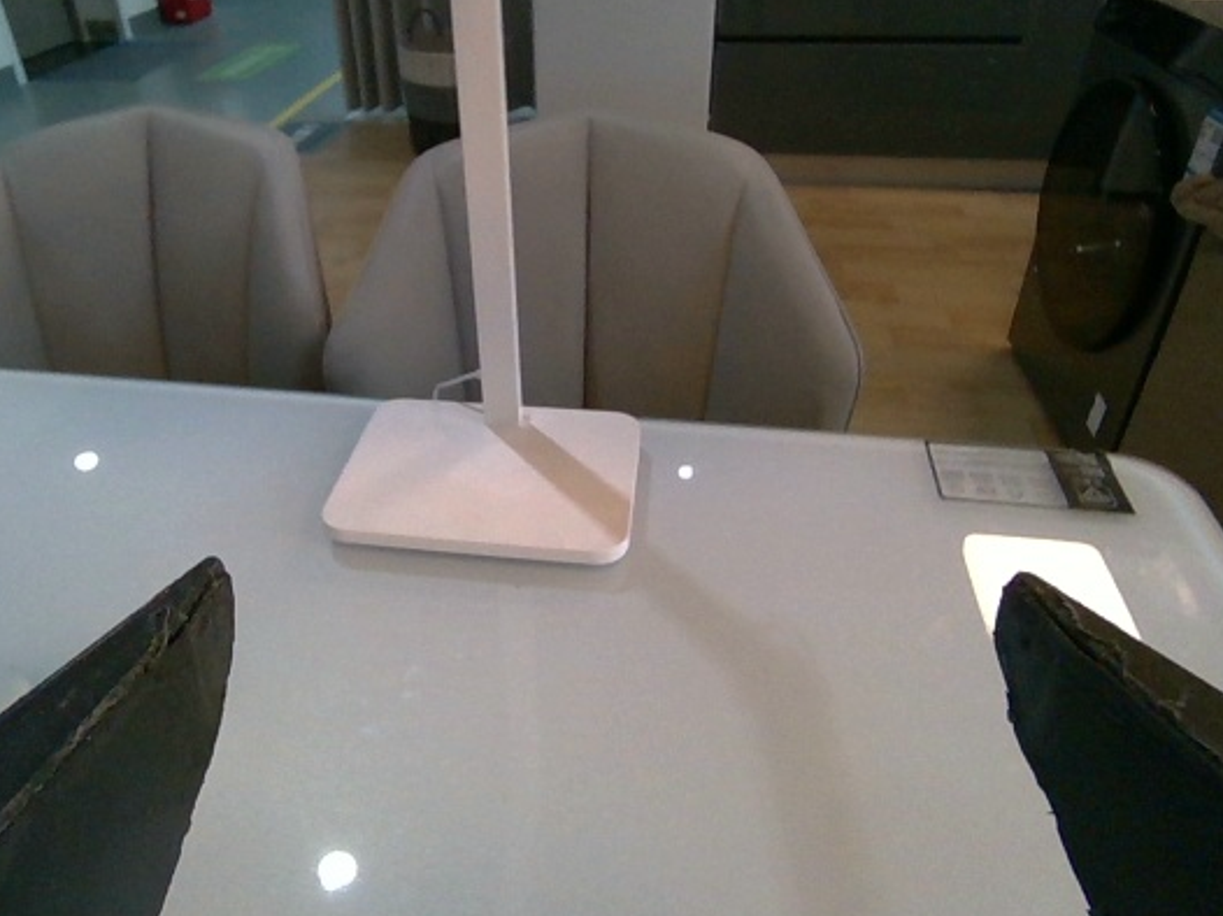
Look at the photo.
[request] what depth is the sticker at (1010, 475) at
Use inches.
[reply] 27.9 in from the camera.
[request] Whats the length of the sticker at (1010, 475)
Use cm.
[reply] I'd guess 13.3 cm.
